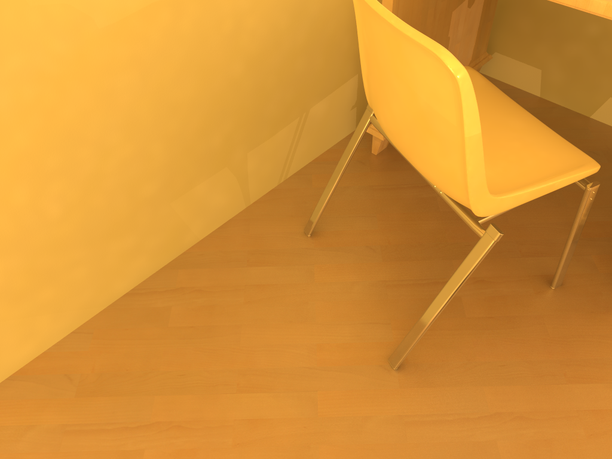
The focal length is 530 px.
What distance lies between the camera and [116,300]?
1497mm

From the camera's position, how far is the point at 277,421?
1245mm

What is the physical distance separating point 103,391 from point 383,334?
2.36 ft

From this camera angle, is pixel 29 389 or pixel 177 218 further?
pixel 177 218

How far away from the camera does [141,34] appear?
1.13 m

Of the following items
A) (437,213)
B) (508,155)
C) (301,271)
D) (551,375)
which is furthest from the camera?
(437,213)

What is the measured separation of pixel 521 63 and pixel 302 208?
3.47 feet

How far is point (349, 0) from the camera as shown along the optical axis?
1.57 meters

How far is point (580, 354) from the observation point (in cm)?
132

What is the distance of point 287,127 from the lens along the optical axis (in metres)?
1.66

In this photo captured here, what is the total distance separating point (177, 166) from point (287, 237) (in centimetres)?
41

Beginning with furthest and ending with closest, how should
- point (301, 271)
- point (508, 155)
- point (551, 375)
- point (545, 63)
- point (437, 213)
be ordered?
point (545, 63) → point (437, 213) → point (301, 271) → point (551, 375) → point (508, 155)

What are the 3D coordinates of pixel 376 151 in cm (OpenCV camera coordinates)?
(25, -27, 185)

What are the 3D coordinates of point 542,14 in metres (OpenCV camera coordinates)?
(0.83, -0.75, 1.86)

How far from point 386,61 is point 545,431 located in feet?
2.93

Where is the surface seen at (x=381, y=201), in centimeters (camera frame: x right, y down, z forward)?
(24, -9, 171)

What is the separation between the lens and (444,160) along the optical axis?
104 cm

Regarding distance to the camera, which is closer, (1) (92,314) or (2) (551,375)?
(2) (551,375)

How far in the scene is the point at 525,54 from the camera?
1993 millimetres

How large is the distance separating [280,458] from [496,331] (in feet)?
2.08

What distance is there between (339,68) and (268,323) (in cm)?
84

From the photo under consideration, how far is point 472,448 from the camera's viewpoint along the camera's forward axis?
118cm
